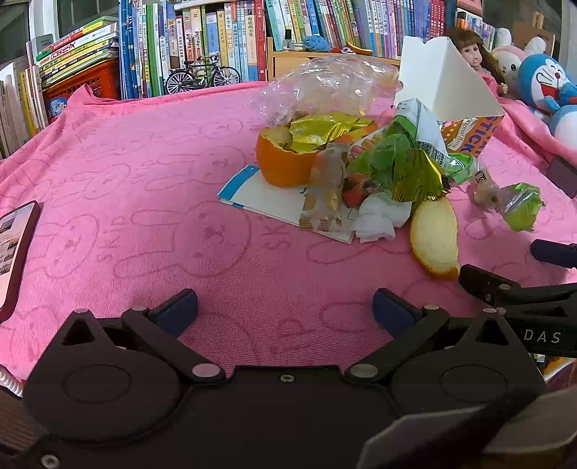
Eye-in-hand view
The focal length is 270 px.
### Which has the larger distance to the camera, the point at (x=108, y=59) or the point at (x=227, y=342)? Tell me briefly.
Farther: the point at (x=108, y=59)

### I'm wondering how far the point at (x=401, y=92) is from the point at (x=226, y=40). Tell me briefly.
Estimated: 0.465 meters.

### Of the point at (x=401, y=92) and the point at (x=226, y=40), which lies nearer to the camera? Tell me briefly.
Looks like the point at (x=401, y=92).

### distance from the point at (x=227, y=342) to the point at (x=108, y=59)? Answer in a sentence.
That's roughly 0.625 meters.

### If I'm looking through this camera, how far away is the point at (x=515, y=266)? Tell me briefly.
About 0.159 meters from the camera.

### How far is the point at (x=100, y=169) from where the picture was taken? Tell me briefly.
Roughly 0.271 meters.

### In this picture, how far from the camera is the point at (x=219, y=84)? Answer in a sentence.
That's 0.543 meters.

